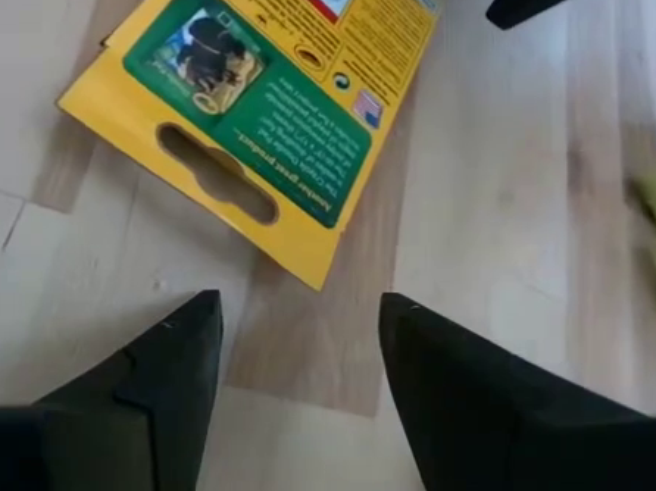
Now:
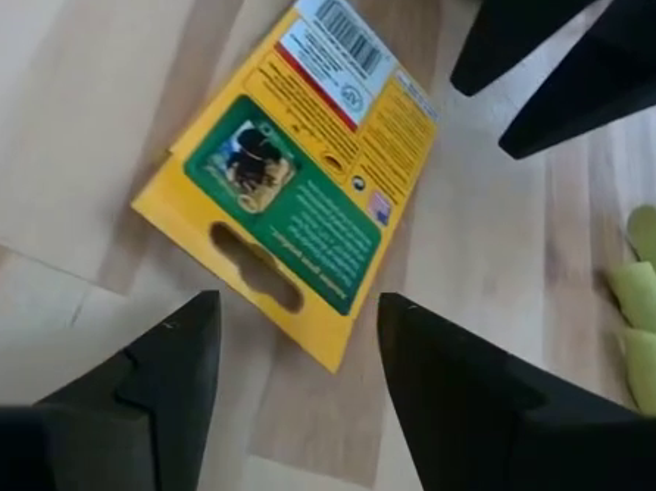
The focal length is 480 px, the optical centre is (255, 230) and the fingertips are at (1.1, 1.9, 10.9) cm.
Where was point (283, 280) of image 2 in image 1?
[252, 188]
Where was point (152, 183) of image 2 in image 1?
[84, 79]
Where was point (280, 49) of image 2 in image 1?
out of view
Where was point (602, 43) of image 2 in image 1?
out of view
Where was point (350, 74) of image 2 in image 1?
out of view
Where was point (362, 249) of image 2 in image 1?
[349, 154]
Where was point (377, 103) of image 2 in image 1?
out of view
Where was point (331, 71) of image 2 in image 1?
out of view
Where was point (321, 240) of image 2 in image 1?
[299, 145]
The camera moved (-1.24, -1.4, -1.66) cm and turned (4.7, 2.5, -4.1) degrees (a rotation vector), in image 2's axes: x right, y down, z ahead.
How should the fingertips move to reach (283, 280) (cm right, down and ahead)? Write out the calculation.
In image 1: (252, 188)
Lens distortion: small
With the camera's turn undone = (252, 188) rotated by (-4.7, -2.5, 4.1) degrees = (233, 227)
Parallax in y = 227 - 280 = -53 px
Pixels from centre = 227 - 230 = -3 px
Depth = (focal length * move down - pixels from centre * move ahead) / parallax = (480 * (-1.4) - (-3) * (-1.66)) / (-53) = (-672 - 4.98) / (-53) = -676.98 / (-53) = 12.8 cm
Right of the camera = (x - centre x) * depth / focal length = (283 - 255) * 12.8 / 480 = 0.7 cm
Down from the camera = (y - centre y) * depth / focal length = (280 - 230) * 12.8 / 480 = 1.3 cm
From the fingertips = (right, down, depth) - fingertips = (0.7, 1.3, 12.8) - (1.1, 1.9, 10.9) = (-0.4, -0.6, 1.9) cm
Would the fingertips close on that exact spot? no
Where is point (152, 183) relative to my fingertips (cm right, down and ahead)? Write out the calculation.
In image 1: (84, 79)
Lens distortion: small
With the camera's turn undone = (84, 79) rotated by (-4.7, -2.5, 4.1) degrees = (74, 107)
Parallax in x = 74 - 152 = -78 px
Pixels from centre = 74 - 255 = -181 px
Depth = (focal length * move right - pixels from centre * move ahead) / parallax = (480 * (-1.24) - (-181) * (-1.66)) / (-78) = (-595.2 - 300.46) / (-78) = -895.66 / (-78) = 11.5 cm
Right of the camera = (x - centre x) * depth / focal length = (152 - 255) * 11.5 / 480 = -2.5 cm
Down from the camera = (y - centre y) * depth / focal length = (183 - 230) * 11.5 / 480 = -1.1 cm
From the fingertips = (right, down, depth) - fingertips = (-2.5, -1.1, 11.5) - (1.1, 1.9, 10.9) = (-3.6, -3.0, 0.6) cm
Would the fingertips close on that exact spot? no
